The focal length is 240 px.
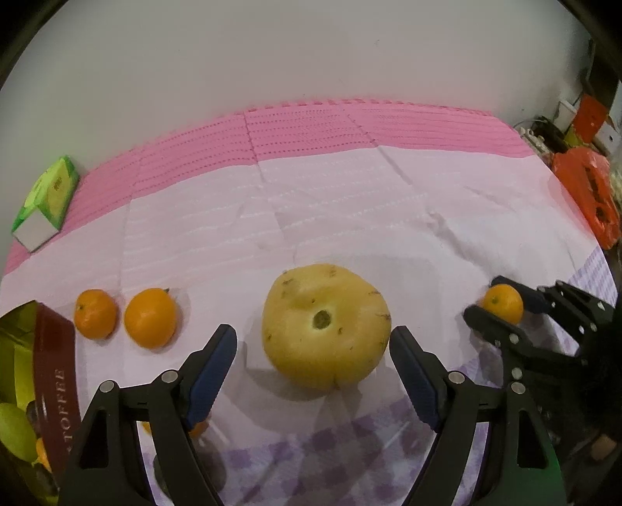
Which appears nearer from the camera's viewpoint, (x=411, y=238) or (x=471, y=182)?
(x=411, y=238)

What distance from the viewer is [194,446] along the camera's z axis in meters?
0.102

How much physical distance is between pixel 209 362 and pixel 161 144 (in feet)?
1.081

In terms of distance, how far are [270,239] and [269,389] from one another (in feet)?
0.357

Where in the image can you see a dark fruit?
(210, 473)

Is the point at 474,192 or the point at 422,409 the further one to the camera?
the point at 474,192

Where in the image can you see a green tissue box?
[47, 202]

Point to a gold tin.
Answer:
(23, 374)

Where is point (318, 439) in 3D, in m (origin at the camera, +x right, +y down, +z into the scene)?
(0.004, 0.102, 0.112)

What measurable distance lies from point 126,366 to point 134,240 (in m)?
0.117

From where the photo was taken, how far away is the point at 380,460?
104 mm

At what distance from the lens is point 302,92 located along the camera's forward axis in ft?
0.992

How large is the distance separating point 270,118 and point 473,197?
0.282 meters

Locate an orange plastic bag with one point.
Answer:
(587, 191)

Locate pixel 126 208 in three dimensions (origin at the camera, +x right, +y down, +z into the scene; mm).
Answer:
(-207, -62, 203)

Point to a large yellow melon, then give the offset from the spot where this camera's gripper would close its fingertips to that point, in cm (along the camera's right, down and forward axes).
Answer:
[325,325], offset (0.7, -0.6, -2.3)

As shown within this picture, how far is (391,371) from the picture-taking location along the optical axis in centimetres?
13.4

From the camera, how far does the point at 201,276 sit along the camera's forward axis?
0.164m

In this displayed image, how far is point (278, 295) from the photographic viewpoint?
0.373ft

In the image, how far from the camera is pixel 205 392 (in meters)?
0.072

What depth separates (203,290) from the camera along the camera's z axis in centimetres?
15.9

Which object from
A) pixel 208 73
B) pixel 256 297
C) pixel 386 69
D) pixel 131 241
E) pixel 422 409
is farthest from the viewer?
pixel 386 69
